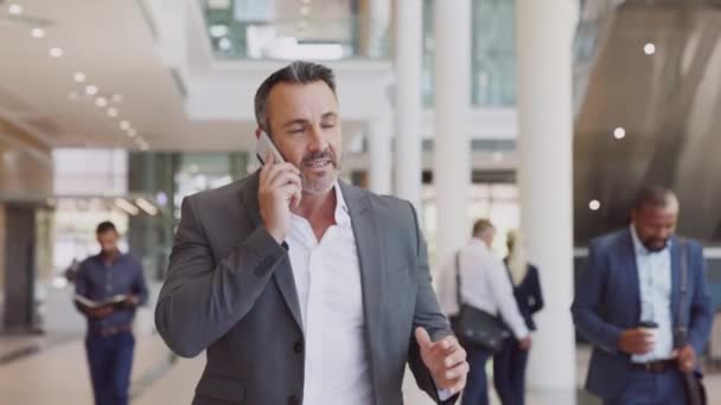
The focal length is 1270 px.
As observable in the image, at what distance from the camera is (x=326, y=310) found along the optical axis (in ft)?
8.71

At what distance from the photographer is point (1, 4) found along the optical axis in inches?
568

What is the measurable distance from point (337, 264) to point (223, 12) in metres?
22.3

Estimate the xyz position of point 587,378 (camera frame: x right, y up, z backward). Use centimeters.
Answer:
(106, -82, -590)

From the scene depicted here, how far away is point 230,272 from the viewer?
2541mm

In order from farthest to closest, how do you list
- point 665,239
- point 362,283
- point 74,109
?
point 74,109
point 665,239
point 362,283

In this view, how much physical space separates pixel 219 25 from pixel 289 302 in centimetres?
2252

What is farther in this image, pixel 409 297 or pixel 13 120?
pixel 13 120

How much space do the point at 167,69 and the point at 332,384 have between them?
17.9m

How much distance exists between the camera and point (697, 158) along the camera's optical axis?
12.7 metres

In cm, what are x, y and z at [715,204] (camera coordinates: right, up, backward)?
(327, -2, -1167)

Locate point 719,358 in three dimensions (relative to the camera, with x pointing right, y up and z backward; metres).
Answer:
(4.12, -1.79, -14.55)

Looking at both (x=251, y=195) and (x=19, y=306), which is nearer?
(x=251, y=195)

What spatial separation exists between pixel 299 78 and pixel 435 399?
0.74 metres

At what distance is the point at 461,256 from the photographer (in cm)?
1021

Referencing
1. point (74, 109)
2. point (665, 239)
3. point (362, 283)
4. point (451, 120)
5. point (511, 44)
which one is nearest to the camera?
point (362, 283)

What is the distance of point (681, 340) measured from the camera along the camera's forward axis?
5.40m

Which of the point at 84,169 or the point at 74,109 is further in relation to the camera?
the point at 84,169

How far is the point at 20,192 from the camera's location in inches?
1063

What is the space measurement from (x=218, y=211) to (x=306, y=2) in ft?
74.2

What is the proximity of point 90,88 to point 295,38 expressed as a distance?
178 inches

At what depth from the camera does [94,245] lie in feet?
100

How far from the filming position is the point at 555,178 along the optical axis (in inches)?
579
